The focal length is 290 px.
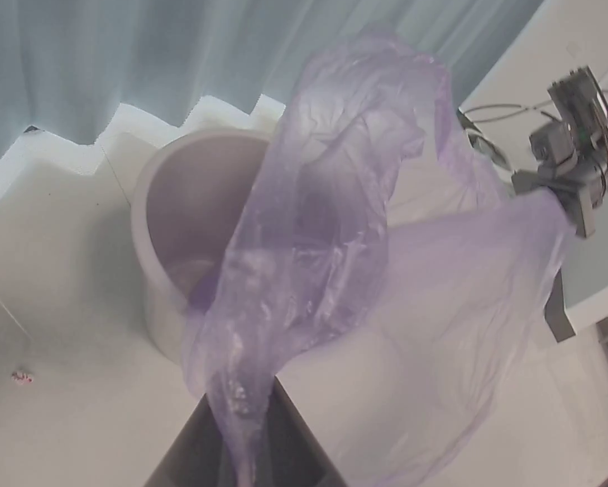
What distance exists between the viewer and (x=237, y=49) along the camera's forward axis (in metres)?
0.555

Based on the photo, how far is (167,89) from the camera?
468mm

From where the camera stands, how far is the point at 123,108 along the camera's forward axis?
0.507 meters

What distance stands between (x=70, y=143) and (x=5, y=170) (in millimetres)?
139

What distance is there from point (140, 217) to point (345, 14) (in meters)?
0.719

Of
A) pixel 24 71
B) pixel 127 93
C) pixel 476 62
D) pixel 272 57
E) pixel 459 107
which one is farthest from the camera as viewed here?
pixel 459 107

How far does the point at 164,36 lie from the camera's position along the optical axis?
0.385 m

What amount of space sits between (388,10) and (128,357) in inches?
39.09

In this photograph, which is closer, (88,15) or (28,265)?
(88,15)

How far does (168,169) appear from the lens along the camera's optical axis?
23.1 cm

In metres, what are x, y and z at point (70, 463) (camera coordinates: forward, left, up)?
(0.220, 0.257, -0.271)

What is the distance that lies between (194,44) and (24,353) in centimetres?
54.0

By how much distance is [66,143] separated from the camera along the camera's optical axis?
41.9 centimetres

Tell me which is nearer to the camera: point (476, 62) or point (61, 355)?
point (61, 355)

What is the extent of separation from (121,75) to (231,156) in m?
0.345

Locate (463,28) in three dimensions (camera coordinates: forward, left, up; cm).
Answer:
(96.4, -69.9, 84.6)

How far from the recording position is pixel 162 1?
33.7 cm

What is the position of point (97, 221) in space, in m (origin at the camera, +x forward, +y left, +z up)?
(0.390, 0.330, 0.033)

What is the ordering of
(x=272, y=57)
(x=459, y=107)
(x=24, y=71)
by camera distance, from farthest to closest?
(x=459, y=107)
(x=272, y=57)
(x=24, y=71)

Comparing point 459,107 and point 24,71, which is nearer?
point 24,71

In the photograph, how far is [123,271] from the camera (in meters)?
0.377

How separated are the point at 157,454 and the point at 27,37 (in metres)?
0.611

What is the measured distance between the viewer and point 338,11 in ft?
1.925
